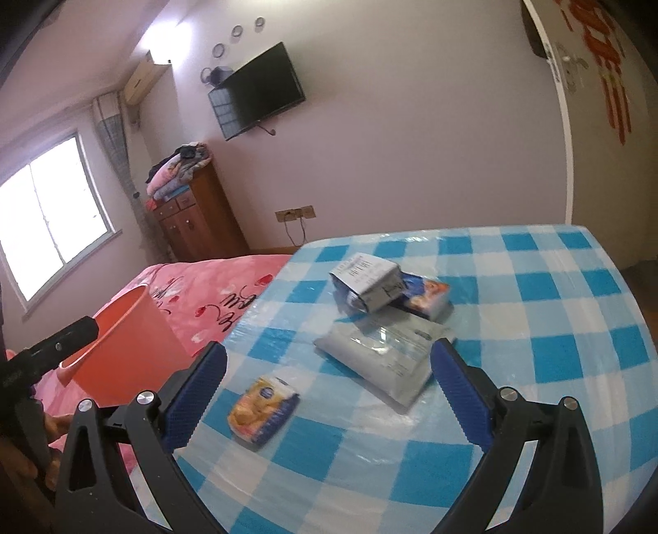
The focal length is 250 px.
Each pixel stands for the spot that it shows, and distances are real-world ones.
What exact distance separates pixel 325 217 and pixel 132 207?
86.43 inches

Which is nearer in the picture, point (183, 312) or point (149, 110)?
point (183, 312)

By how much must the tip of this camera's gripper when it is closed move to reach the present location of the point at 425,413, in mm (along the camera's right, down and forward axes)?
(81, 86, 55)

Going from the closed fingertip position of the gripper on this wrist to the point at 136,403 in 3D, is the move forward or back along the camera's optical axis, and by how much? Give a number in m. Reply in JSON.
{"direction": "back", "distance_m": 0.073}

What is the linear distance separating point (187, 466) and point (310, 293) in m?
0.306

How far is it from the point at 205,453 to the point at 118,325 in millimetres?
177

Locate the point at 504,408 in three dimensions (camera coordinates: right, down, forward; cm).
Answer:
(5.4, 4.2, 5.6)

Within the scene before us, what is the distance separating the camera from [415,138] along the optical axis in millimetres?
1153

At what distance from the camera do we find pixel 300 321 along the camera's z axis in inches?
13.60

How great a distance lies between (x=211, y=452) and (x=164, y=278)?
1.139m

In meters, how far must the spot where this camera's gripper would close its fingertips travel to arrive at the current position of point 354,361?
0.122

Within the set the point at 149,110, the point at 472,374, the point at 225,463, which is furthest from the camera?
the point at 149,110

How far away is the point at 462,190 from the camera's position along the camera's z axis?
120.5 centimetres

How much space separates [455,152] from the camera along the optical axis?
110.2cm

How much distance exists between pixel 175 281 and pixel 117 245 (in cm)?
193.3

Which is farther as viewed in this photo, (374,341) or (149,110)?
(149,110)

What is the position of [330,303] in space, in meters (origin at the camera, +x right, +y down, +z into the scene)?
(-0.001, 0.044, 0.358)

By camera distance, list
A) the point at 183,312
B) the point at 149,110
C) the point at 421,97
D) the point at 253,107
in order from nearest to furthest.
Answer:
the point at 183,312 < the point at 421,97 < the point at 253,107 < the point at 149,110

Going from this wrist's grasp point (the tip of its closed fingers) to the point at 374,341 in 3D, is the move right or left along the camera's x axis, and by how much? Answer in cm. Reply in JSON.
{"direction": "right", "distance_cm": 4.3}

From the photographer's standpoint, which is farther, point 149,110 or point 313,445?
point 149,110

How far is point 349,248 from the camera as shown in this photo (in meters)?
0.479

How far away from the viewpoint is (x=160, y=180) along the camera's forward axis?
1.617m

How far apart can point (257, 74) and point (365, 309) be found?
160.5 cm

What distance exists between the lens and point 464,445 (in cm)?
14.6

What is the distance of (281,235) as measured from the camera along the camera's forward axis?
2005 millimetres

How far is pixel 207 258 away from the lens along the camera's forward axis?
83.78 inches

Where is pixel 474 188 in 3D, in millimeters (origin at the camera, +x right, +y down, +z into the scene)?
(780, -456, 1166)
